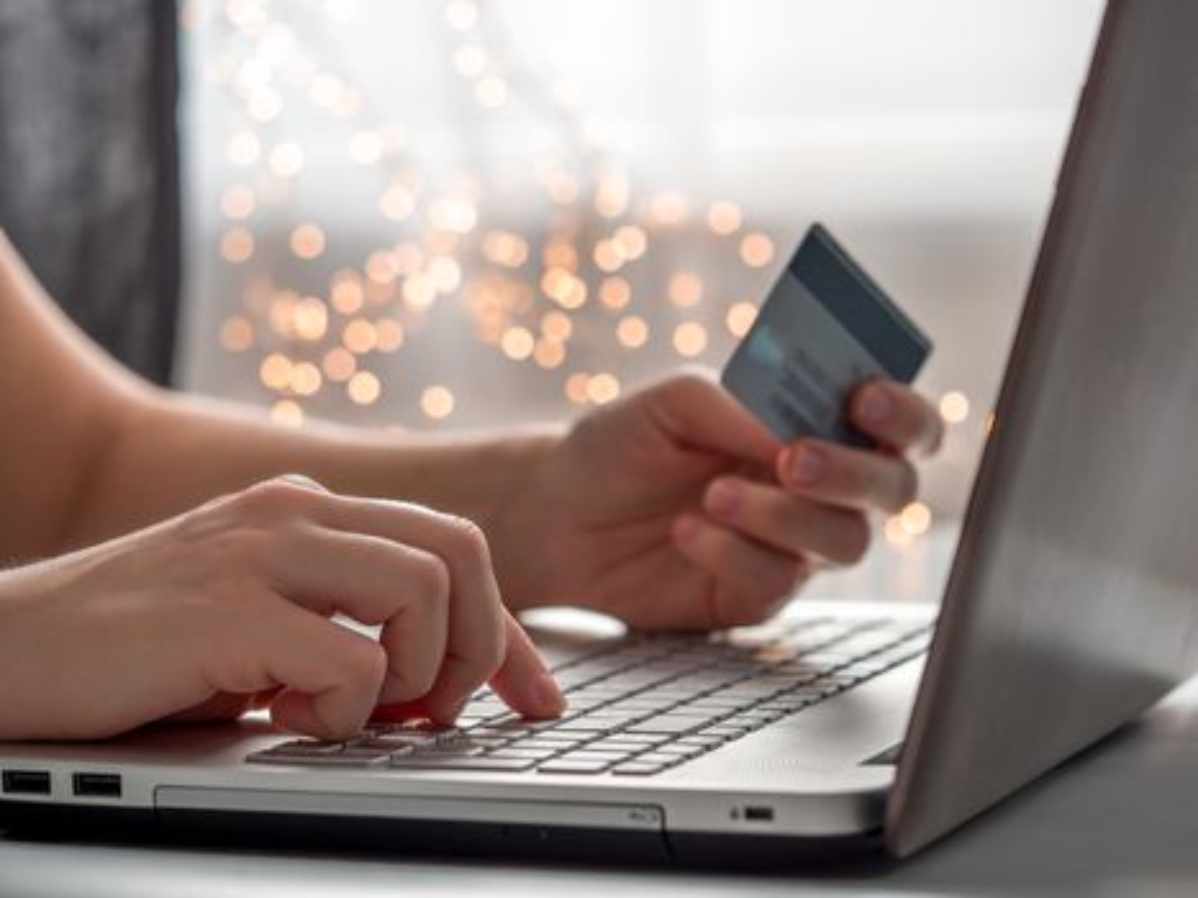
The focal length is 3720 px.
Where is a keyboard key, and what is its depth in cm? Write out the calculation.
Location: (463, 763)
Edge pixels: (391, 760), (534, 763)
Size in the image = sqrt((534 - 391)**2 + (763 - 760)**2) = 143 px
Physical size ~ 3.7 cm
Depth = focal length * physical size / size in the image = 3720 * 3.7 / 143 = 96.3 cm
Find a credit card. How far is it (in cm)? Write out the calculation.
Location: (822, 345)
Edge pixels: (770, 429), (863, 270)
Size in the image = sqrt((863 - 770)**2 + (429 - 270)**2) = 184 px
Physical size ~ 6.4 cm
Depth = focal length * physical size / size in the image = 3720 * 6.4 / 184 = 129.4 cm
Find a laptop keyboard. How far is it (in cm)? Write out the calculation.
Location: (640, 701)
Edge pixels: (250, 758), (927, 645)
Size in the image = sqrt((927 - 250)**2 + (758 - 645)**2) = 686 px
Physical size ~ 20.0 cm
Depth = focal length * physical size / size in the image = 3720 * 20.0 / 686 = 108.5 cm
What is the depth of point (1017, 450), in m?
0.929
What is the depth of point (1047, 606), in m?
0.974
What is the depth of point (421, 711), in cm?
103.8
